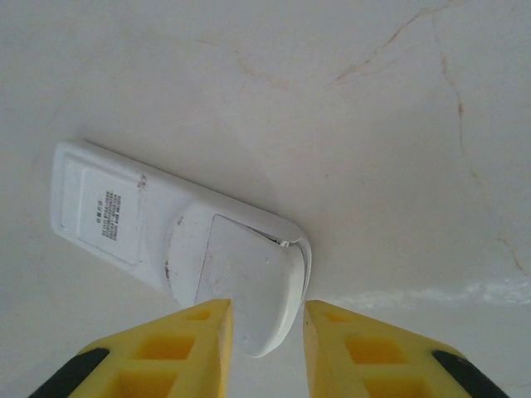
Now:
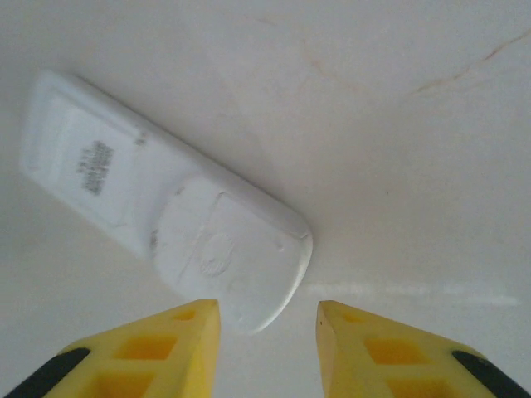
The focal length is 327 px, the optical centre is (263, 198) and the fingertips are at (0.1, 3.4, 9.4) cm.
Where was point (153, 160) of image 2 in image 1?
[154, 198]
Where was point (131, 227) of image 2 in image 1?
[147, 263]
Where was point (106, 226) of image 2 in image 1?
[126, 266]
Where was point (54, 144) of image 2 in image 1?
[74, 199]
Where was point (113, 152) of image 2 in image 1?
[120, 199]
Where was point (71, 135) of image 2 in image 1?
[86, 189]
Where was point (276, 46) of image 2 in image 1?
[218, 61]
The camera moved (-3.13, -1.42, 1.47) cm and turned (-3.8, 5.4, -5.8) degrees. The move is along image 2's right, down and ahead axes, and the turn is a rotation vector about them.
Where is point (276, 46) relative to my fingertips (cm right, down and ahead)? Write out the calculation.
Match in image 1: (218, 61)
Lens distortion: small
Without the rotation = (218, 61) rotated by (3.8, -5.4, 5.8) degrees = (200, 27)
Parallax in x = 200 - 276 = -76 px
Pixels from centre = 200 - 263 = -63 px
Depth = (focal length * move right - pixels from centre * move ahead) / parallax = (327 * (-3.13) - (-63) * 1.47) / (-76) = (-1023.51 - (-92.61)) / (-76) = -930.9 / (-76) = 12.2 cm
Right of the camera = (x - centre x) * depth / focal length = (276 - 263) * 12.2 / 327 = 0.5 cm
Down from the camera = (y - centre y) * depth / focal length = (46 - 198) * 12.2 / 327 = -5.7 cm
Offset = (right, down, depth) - fingertips = (0.5, -5.7, 12.2) - (0.1, 3.4, 9.4) = (0.4, -9.1, 2.8) cm
Between the fingers? no
